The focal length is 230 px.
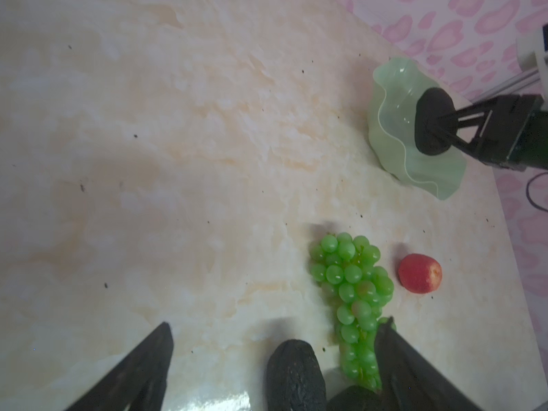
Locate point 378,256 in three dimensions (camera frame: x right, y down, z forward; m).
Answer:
(0.113, 0.051, 0.250)

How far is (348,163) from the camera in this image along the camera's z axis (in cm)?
35.1

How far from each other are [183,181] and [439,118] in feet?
1.126

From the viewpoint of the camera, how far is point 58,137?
0.602 ft

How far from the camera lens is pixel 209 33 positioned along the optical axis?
0.917 feet

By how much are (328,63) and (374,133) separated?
143 mm

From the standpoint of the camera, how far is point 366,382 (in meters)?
0.260

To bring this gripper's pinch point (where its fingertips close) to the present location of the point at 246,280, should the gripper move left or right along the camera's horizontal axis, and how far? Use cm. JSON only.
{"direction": "left", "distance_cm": 2.7}

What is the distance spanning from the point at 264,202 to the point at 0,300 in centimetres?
21.1

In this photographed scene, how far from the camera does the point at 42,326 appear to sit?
156 mm

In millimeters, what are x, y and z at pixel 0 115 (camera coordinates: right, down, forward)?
(-204, -63, 170)

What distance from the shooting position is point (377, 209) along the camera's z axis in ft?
1.184

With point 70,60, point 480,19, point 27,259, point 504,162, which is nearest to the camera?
point 27,259

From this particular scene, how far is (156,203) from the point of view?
0.682 ft

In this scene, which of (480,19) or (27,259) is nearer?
(27,259)

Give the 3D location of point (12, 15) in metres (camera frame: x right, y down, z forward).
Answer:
(-0.215, -0.146, 0.187)

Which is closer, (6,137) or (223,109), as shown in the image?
(6,137)

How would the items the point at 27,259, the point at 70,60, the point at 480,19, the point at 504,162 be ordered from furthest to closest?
the point at 480,19
the point at 504,162
the point at 70,60
the point at 27,259

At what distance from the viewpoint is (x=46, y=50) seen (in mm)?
193

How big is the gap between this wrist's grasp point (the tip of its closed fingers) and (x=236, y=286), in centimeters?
13.9

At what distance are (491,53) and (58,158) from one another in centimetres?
88.1

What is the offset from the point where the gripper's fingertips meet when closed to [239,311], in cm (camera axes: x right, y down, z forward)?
(-3.2, 4.5, 12.8)

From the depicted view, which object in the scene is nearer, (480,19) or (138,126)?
(138,126)

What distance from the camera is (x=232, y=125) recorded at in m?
0.265

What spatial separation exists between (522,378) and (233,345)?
61.6 centimetres

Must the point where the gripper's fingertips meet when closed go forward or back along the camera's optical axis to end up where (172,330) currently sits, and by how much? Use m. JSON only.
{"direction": "forward", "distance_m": 0.098}

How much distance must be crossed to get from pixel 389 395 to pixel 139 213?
205 mm
